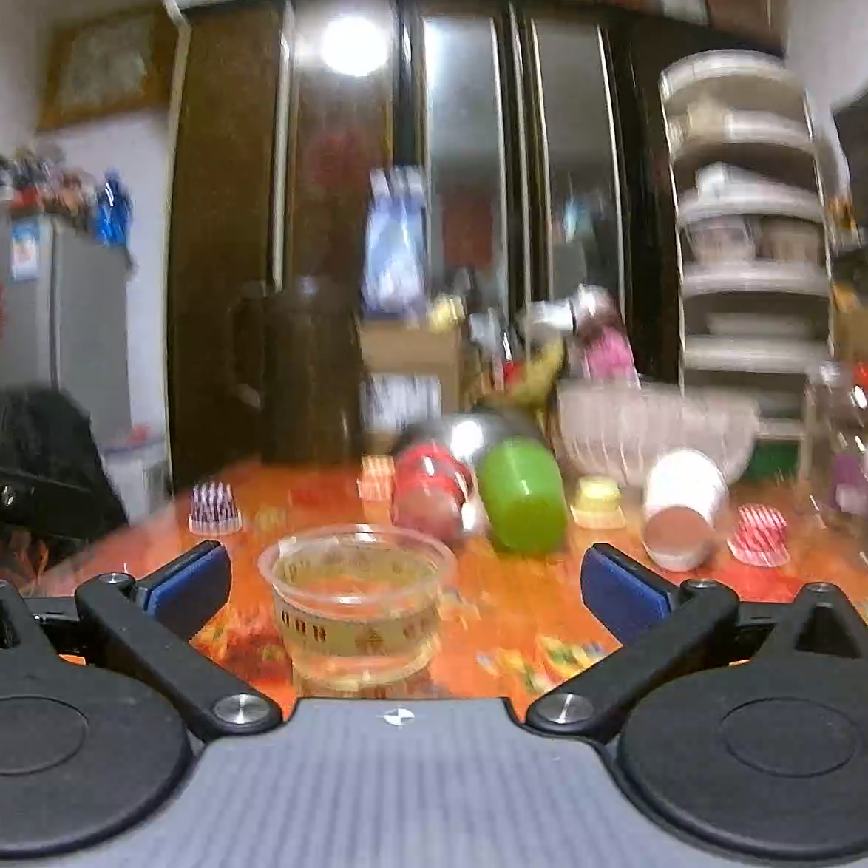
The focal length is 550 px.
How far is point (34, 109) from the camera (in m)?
1.693
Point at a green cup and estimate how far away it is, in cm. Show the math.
Pixel: (523, 494)
Endpoints: (485, 507), (563, 487)
Apparent size = √((563 − 485)² + (507 − 487)²) = 81 px
Real size ≈ 6.2 cm
Depth = focal length × real size ÷ apparent size = 550 × 6.2 ÷ 81 = 42.1 cm
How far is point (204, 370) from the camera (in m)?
1.379
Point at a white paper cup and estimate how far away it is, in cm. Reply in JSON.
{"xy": [687, 484], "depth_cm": 37.3}
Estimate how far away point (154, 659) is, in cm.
6.3
